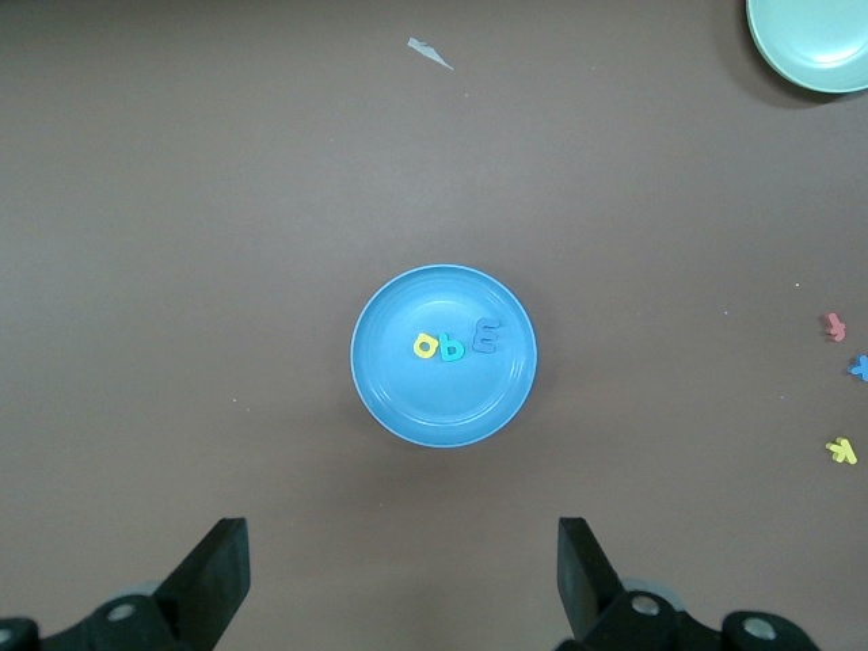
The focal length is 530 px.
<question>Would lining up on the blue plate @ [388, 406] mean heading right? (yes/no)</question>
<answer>No.</answer>
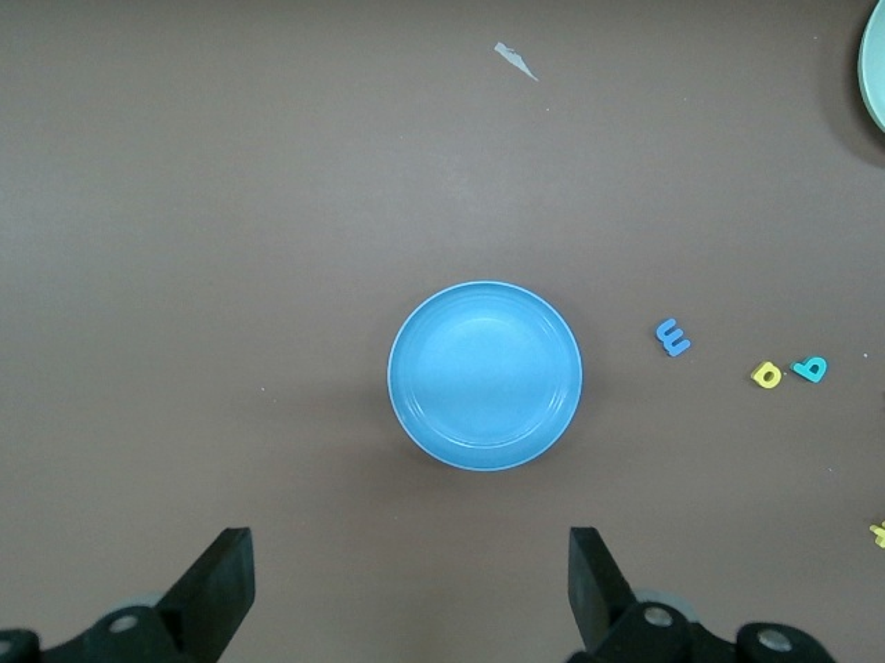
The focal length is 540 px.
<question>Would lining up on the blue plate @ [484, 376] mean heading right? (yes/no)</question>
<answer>Yes.</answer>
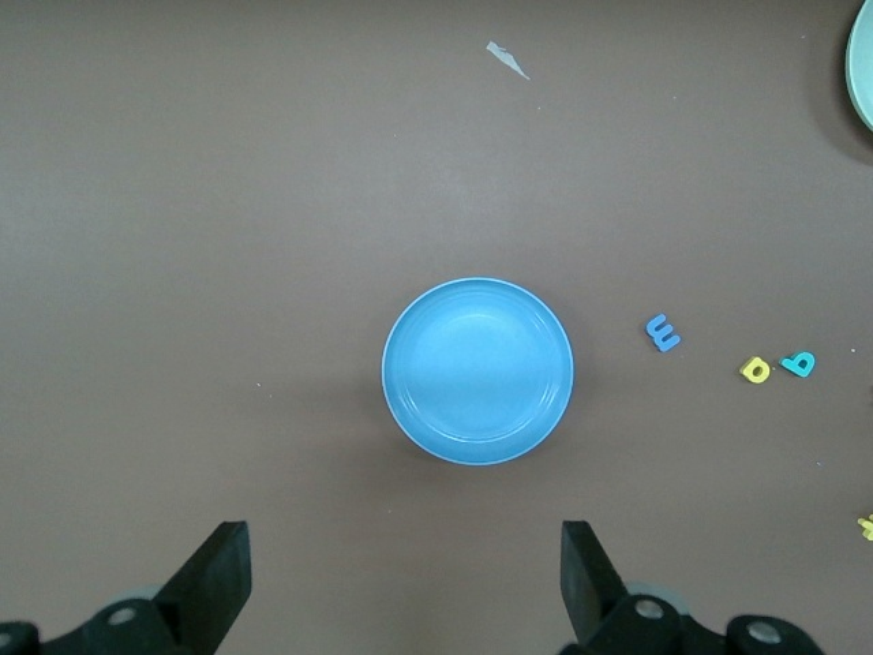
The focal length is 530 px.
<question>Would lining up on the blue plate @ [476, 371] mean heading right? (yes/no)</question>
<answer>Yes.</answer>
